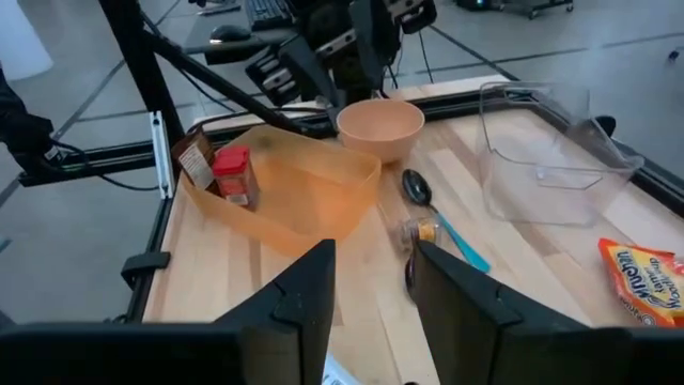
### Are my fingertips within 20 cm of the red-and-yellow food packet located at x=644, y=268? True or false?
false

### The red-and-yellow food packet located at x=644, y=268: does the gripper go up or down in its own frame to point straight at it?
down

